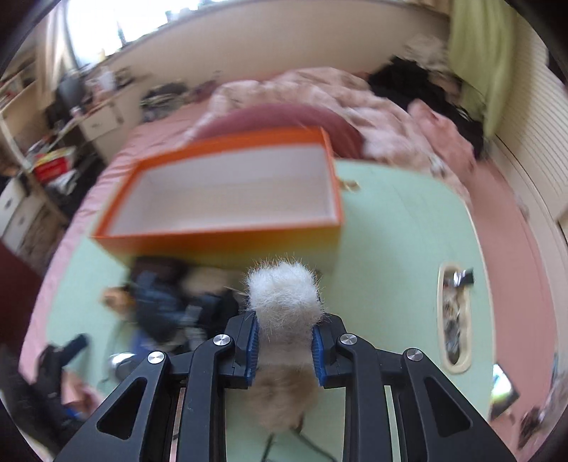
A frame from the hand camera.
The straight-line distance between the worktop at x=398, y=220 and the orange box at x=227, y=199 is 19cm.
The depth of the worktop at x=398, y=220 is 21cm.
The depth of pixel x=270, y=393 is 11cm.
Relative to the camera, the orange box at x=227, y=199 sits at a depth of 25cm.
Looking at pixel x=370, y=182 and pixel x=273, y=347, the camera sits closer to pixel x=273, y=347.
